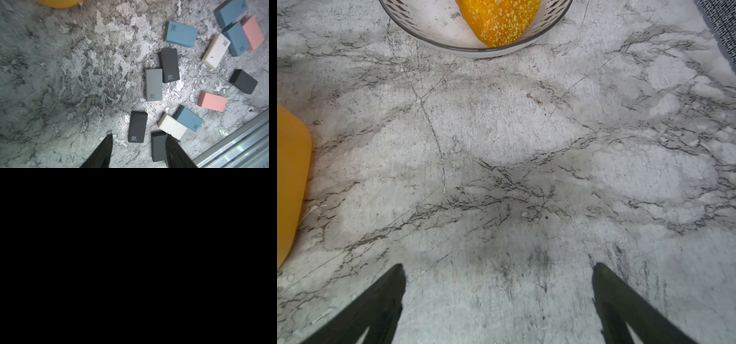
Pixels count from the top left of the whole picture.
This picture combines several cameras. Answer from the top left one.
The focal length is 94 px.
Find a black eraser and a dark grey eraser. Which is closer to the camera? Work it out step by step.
Black eraser: at (137, 126), depth: about 14.1 cm
Dark grey eraser: at (158, 145), depth: about 8.1 cm
Compare the depths: 8.1 < 14.1
Closer: dark grey eraser
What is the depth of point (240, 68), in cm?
16.7
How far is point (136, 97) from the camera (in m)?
0.144
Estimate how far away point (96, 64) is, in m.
0.129
